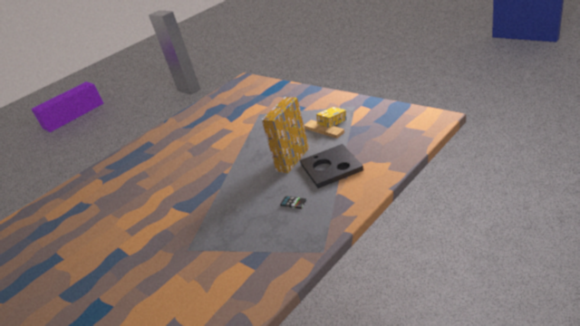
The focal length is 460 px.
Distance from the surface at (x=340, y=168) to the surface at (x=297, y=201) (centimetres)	15
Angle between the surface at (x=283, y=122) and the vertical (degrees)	0
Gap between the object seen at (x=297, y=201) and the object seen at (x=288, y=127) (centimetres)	10
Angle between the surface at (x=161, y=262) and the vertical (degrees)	90
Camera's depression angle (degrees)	34
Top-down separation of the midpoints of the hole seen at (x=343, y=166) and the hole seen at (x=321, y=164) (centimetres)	6
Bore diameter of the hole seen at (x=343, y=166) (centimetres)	3
